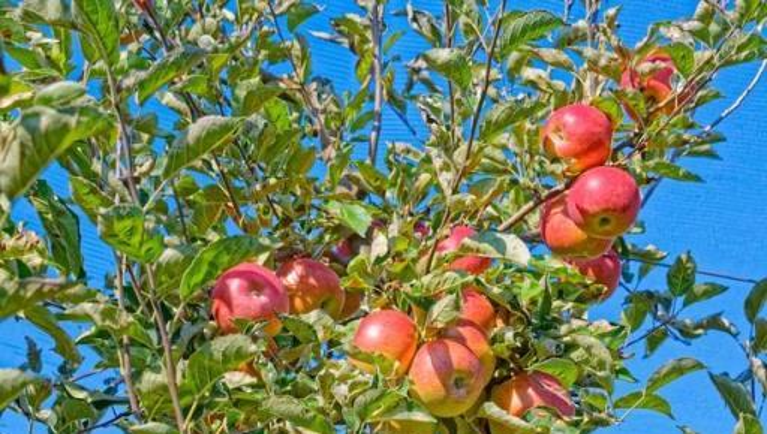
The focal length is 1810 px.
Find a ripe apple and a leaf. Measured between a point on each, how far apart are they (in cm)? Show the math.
Ripe apple: at (249, 297), depth ~ 179.0 cm
Leaf: at (220, 261), depth ~ 156.7 cm
Offset across the image ~ 4.2 cm
Depth offset = 179.0 - 156.7 = 22.3 cm
Distance = sqrt(offset across the image**2 + depth offset**2) = sqrt(4.2**2 + 22.3**2) = 22.7 cm
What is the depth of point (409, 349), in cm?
176.1
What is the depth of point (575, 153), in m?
1.837
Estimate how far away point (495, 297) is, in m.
1.779
